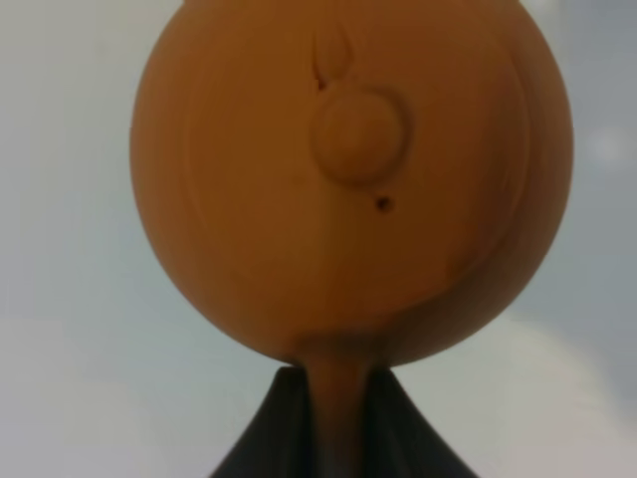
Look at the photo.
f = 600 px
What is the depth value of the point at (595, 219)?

Around 24.7 cm.

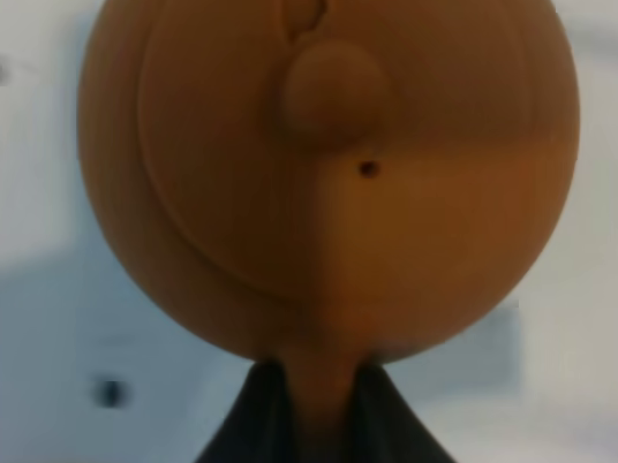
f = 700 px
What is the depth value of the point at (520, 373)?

Around 19.5 cm.

